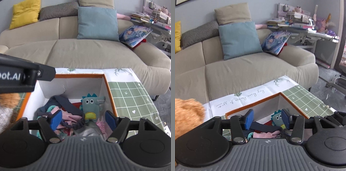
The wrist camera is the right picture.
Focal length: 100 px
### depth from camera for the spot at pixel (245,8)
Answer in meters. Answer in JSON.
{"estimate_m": 0.960}

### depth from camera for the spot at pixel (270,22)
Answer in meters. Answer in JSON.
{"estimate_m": 1.202}

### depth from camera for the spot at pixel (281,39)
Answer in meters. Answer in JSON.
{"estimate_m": 0.951}

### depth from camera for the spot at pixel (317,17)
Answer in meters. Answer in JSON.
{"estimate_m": 1.374}

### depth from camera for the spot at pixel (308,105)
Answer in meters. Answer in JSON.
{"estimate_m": 0.436}

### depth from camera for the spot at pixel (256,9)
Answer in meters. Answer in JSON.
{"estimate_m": 1.091}

